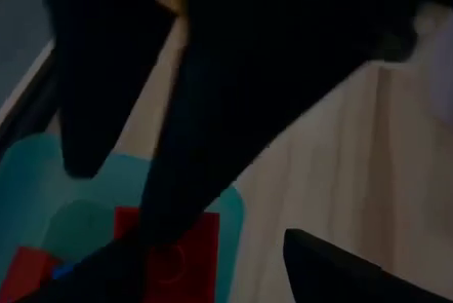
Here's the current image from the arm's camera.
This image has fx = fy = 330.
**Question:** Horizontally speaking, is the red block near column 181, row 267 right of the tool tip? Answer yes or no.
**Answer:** no

